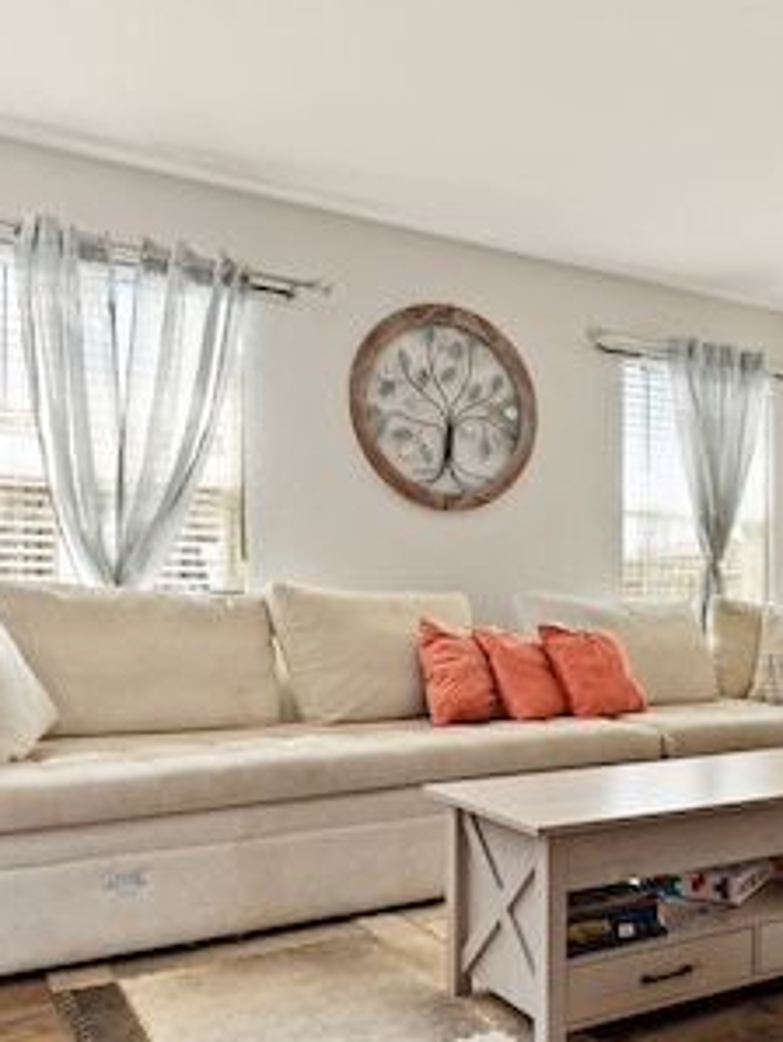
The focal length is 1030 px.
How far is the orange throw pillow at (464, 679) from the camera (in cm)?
349.0
